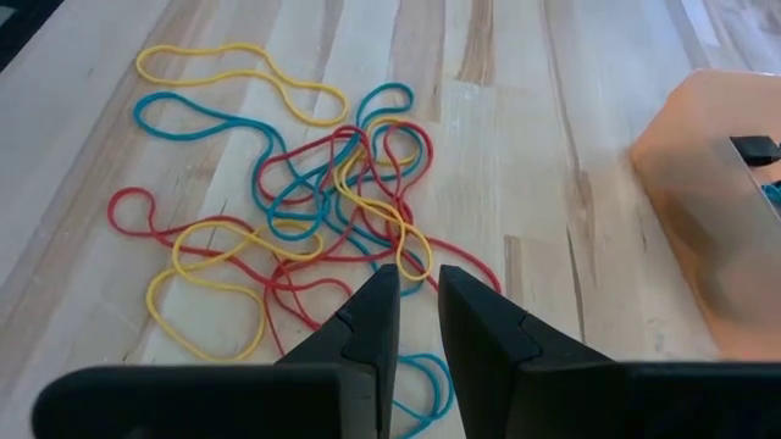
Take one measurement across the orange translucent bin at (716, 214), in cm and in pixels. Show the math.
Physical size ~ 15.7 cm
Opposite edges: (705, 71), (705, 320)
Size in the image = 320 - 71 = 249 px
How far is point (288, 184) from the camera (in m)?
0.237
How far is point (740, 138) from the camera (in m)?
0.295
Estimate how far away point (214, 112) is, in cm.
25.0
